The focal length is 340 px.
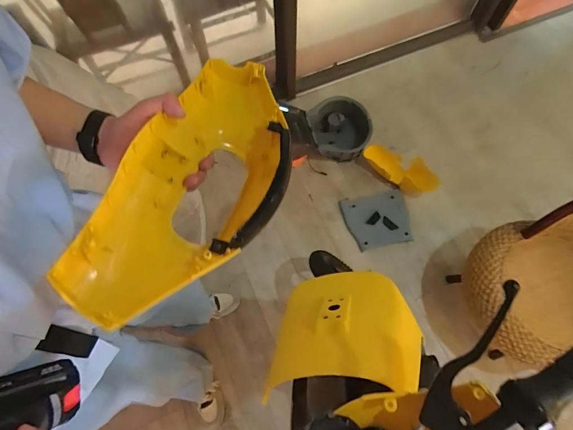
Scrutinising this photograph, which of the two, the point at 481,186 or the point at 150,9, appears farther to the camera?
the point at 481,186

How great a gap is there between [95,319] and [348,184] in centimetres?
135.1

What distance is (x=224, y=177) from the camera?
1561 millimetres

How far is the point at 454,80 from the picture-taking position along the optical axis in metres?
1.72

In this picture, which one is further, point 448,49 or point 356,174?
point 448,49

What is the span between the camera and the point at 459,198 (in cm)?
157.2

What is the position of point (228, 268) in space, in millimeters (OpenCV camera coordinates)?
(-249, 232, 1479)

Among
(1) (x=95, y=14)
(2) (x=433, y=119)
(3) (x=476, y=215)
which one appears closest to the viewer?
(1) (x=95, y=14)

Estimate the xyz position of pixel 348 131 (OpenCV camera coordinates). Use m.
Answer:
(0.288, -0.385, 1.586)

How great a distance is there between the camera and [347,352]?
1.850 ft

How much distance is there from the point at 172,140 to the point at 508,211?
150.2 centimetres

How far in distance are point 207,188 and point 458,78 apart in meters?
1.36

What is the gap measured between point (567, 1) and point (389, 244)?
1.76 metres

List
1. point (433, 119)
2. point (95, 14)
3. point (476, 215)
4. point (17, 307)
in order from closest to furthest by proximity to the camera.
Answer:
point (17, 307), point (95, 14), point (476, 215), point (433, 119)

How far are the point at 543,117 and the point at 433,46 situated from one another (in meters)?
0.64

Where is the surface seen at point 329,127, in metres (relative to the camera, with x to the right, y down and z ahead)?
(0.196, -0.404, 1.579)

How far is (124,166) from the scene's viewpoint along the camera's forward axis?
366 millimetres

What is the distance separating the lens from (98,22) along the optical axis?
1.26 metres

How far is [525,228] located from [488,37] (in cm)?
129.2

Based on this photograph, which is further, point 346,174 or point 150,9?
point 346,174

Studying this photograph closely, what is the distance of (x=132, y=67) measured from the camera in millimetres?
1500

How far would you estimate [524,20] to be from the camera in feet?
6.26

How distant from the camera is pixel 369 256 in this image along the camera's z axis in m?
1.45
